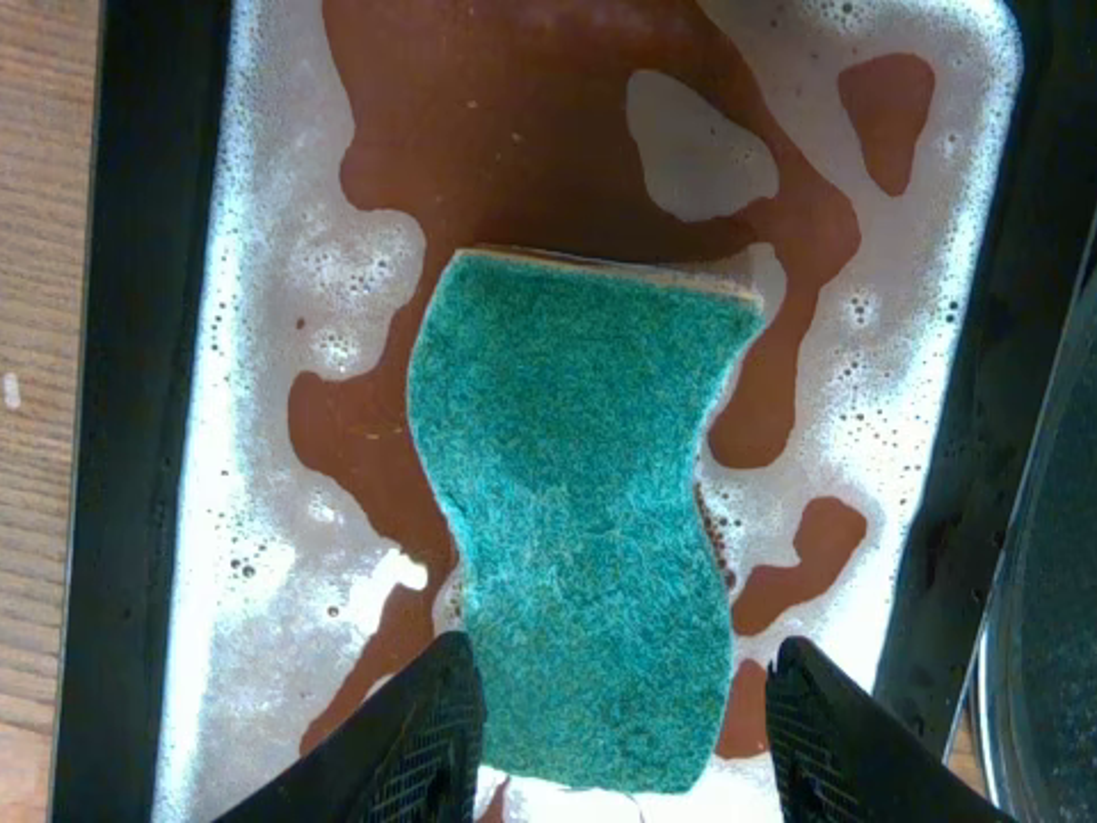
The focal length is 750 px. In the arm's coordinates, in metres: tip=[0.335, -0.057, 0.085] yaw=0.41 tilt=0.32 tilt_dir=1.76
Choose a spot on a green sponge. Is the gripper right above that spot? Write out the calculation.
Green sponge: pixel (572, 504)
Spot straight below the gripper: (600, 528)
Gap right in the picture ≈ -0.006 m
Gap up in the picture ≈ 0.005 m
Picture right, in the arm's axes = (cos(yaw), sin(yaw)) = (cos(0.41), sin(0.41)) = (0.917, 0.399)
Picture up, in the arm's axes = (-sin(yaw), cos(yaw)) = (-0.399, 0.917)
Move = gap right × picture right + gap up × picture up = -0.006 × (0.917, 0.399) + 0.005 × (-0.399, 0.917) = (-0.007, 0.002) m
Target = tip + move = (0.335, -0.057) + (-0.007, 0.002) = (0.328, -0.055) m
Distance to move = √((-0.007)² + 0.002²) = 0.007 m
Lined up (within 0.02 m)? 0.007 < 0.02, so yes
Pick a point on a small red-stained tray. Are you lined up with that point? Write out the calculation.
Small red-stained tray: pixel (161, 344)
Spot straight below the gripper: (600, 528)
Gap right in the picture ≈ -0.098 m
Gap up in the picture ≈ 0.038 m
Picture right, in the arm's axes = (cos(yaw), sin(yaw)) = (cos(0.41), sin(0.41)) = (0.917, 0.399)
Picture up, in the arm's axes = (-sin(yaw), cos(yaw)) = (-0.399, 0.917)
Move = gap right × picture right + gap up × picture up = -0.098 × (0.917, 0.399) + 0.038 × (-0.399, 0.917) = (-0.105, -0.004) m
Target = tip + move = (0.335, -0.057) + (-0.105, -0.004) = (0.230, -0.061) m
Distance to move = √((-0.105)² + (-0.004)²) = 0.105 m
Lined up (within 0.02 m)? 0.105 ≥ 0.02, so no
